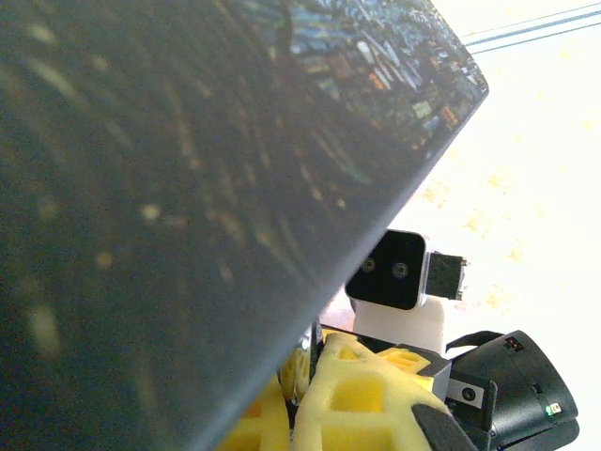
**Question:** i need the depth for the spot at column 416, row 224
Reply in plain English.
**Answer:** Looking through the camera, the spot at column 416, row 224 is about 69.8 centimeters away.

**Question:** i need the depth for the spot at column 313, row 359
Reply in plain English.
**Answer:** Looking through the camera, the spot at column 313, row 359 is about 8.0 centimeters away.

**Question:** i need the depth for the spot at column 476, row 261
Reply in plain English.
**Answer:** Looking through the camera, the spot at column 476, row 261 is about 67.6 centimeters away.

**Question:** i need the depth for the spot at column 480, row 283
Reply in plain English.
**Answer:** Looking through the camera, the spot at column 480, row 283 is about 67.0 centimeters away.

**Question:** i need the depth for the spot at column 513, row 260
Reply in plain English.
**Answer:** Looking through the camera, the spot at column 513, row 260 is about 66.8 centimeters away.

